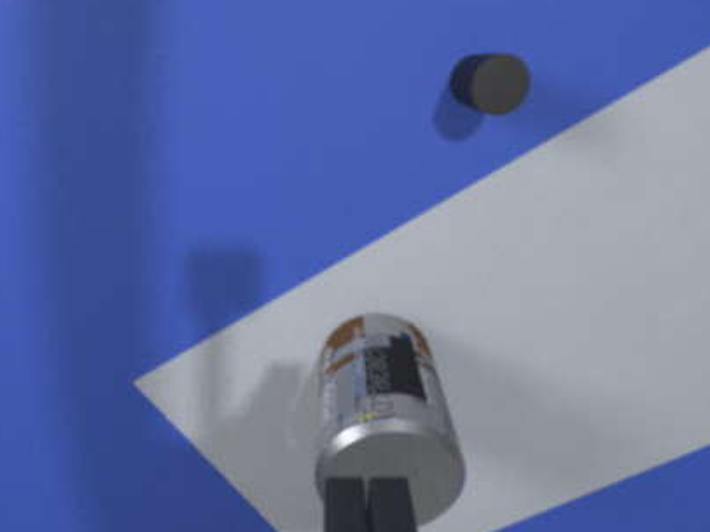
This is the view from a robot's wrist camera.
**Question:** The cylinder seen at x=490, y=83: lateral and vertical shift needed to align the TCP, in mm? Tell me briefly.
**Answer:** It needs 64 millimeters right and 88 millimeters up.

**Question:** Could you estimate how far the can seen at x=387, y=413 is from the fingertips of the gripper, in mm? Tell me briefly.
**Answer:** 107 millimeters from the fingertips.

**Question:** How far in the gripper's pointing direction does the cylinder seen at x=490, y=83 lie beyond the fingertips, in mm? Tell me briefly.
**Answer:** About 147 millimeters, forward only.

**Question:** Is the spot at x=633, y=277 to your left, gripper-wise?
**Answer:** No

